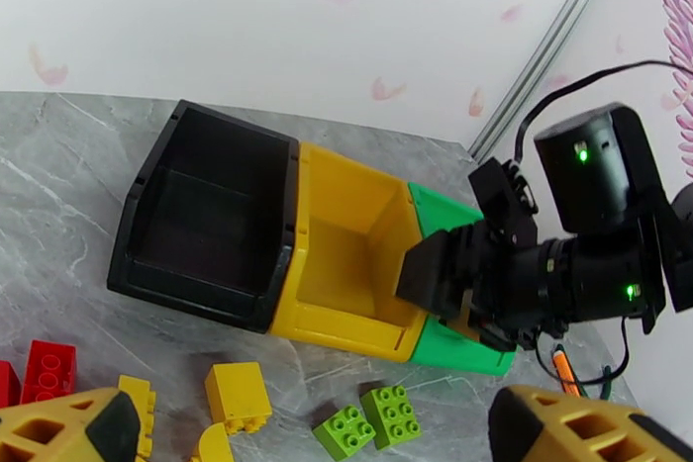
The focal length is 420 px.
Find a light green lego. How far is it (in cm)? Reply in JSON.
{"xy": [386, 405], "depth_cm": 29.3}
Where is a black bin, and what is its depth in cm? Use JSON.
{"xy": [205, 237], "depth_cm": 36.0}
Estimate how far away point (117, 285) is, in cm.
25.7
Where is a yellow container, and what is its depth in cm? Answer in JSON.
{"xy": [356, 213], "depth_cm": 43.5}
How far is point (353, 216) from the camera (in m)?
0.44
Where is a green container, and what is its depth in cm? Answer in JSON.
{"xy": [442, 346], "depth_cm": 32.4}
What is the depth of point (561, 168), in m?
0.19
